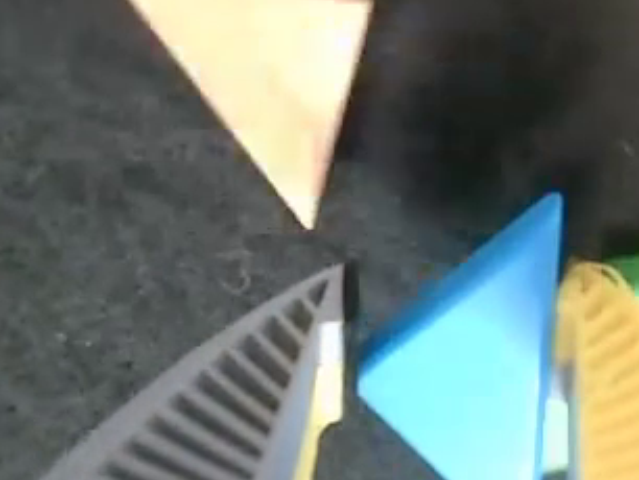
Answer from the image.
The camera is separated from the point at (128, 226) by 139 mm.
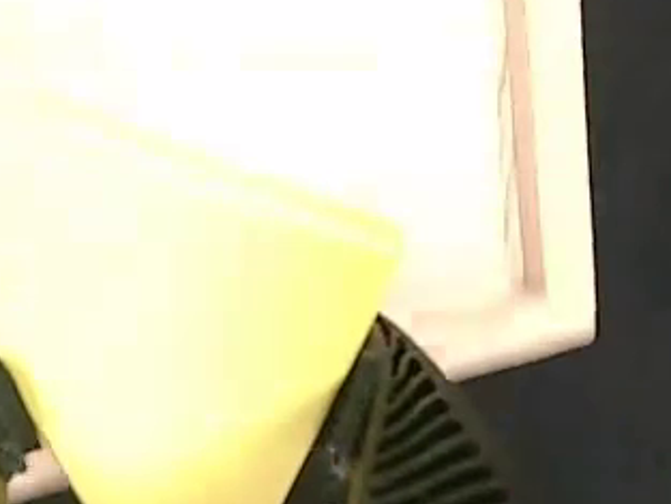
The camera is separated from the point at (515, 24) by 176 mm.
